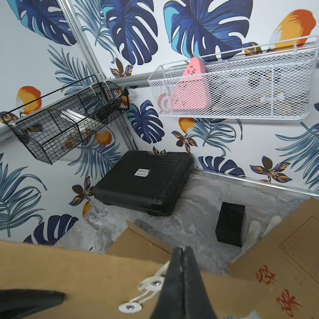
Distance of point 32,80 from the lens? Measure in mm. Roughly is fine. 666 millimetres
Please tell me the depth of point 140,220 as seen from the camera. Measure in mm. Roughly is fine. 675 millimetres
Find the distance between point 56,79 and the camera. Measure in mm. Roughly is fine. 715 millimetres
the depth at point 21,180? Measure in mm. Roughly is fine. 687 millimetres
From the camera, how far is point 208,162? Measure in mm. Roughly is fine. 756 millimetres
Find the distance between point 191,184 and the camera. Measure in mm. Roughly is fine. 729 millimetres
